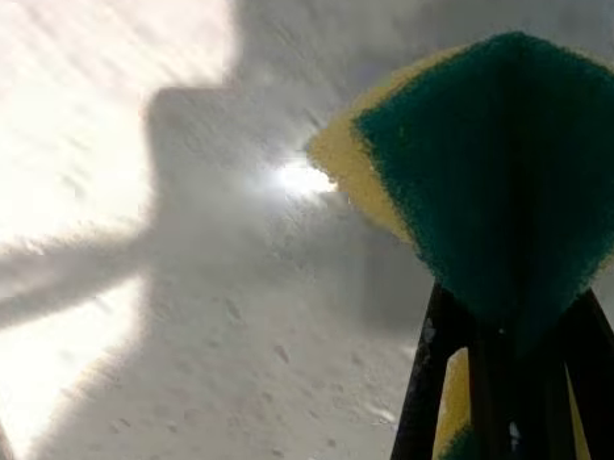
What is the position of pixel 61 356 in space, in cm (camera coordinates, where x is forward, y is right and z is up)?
(19.2, -5.2, -2.8)

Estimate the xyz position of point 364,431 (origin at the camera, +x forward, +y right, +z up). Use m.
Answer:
(0.183, 0.013, -0.044)

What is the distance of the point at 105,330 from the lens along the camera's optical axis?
0.188m

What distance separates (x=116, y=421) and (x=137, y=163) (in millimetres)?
59

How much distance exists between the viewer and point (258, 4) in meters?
0.164

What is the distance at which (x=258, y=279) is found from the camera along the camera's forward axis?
17.8 cm

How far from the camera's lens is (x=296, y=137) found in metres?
0.169

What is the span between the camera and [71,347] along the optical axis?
0.625 feet

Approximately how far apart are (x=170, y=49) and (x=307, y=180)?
0.114 feet

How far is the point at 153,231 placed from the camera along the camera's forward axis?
180mm

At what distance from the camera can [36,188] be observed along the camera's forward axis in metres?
0.182

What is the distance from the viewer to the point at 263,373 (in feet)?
0.604

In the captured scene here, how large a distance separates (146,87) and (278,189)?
0.101 ft

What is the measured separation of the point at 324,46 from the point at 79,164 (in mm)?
54

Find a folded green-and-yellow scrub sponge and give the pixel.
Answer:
(512, 164)
